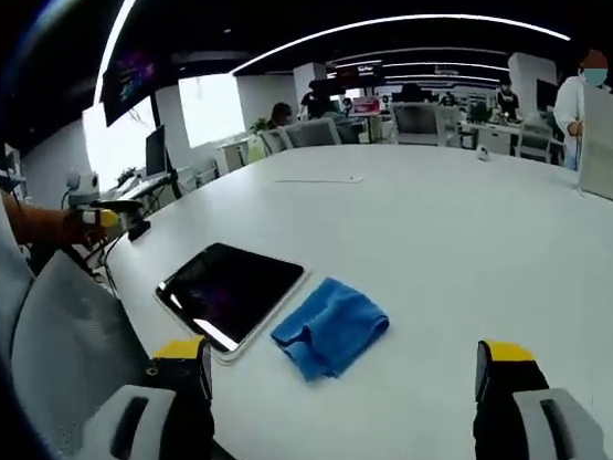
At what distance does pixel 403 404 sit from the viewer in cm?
13.1

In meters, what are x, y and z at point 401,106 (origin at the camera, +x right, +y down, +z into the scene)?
(0.772, -1.057, 1.654)

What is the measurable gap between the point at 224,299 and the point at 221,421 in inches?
6.42

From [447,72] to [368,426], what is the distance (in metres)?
5.599

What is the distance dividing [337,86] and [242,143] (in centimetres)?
305.9

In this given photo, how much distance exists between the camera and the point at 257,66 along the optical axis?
16.433 feet

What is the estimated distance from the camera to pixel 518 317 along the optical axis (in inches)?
6.02

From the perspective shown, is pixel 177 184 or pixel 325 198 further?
pixel 177 184

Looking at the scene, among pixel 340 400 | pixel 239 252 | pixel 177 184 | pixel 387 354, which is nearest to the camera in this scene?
pixel 340 400

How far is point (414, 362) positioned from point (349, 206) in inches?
13.55

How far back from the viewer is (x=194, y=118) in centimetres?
445.6

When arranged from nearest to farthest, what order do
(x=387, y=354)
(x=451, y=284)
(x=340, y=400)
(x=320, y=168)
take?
1. (x=340, y=400)
2. (x=387, y=354)
3. (x=451, y=284)
4. (x=320, y=168)

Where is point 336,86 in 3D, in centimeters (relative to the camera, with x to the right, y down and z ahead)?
(30.2, -166.0, 231.5)

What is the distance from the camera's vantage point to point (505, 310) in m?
0.169

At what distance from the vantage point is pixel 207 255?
395 mm

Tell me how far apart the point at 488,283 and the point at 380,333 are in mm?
149

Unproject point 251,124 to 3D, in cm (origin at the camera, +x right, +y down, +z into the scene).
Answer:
(-148.0, -273.5, 551.3)

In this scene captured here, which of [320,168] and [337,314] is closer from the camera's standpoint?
[337,314]

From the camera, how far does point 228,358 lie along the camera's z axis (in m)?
0.201

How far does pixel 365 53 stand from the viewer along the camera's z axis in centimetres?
414.5

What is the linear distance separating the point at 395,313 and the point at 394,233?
0.522 ft

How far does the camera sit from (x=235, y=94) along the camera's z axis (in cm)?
502.2
